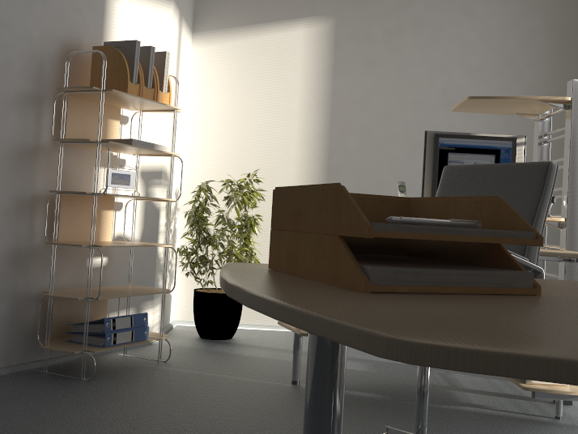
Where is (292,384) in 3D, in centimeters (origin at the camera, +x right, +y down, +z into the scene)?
(2, 82, 355)

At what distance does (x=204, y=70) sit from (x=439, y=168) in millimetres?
2300

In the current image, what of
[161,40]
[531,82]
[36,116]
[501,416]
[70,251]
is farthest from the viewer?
[531,82]

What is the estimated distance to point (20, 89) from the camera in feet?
11.5

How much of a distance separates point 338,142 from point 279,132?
443 mm

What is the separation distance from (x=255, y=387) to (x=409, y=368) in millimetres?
1052

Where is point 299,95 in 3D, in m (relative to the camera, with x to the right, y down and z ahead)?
(0.08, -0.90, 5.28)

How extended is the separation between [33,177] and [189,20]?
2.05m

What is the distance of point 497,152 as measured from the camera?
3638mm

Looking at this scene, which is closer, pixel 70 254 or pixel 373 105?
pixel 70 254

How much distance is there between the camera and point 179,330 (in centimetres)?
502

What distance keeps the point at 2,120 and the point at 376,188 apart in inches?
107

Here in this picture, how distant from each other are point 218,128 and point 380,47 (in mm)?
1342

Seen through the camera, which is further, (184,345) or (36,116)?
(184,345)

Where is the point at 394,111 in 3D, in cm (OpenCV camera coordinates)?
(78, -78, 528)

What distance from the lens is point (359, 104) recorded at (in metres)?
5.28

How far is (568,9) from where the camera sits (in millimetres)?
5263

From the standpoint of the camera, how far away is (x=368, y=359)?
14.2ft

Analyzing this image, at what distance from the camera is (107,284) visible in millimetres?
4108

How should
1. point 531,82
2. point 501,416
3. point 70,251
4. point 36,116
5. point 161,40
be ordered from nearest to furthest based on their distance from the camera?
1. point 501,416
2. point 36,116
3. point 70,251
4. point 161,40
5. point 531,82

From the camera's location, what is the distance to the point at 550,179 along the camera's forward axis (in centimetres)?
231

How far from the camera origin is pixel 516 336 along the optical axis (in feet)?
1.59

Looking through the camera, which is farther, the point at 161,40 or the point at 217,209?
the point at 217,209
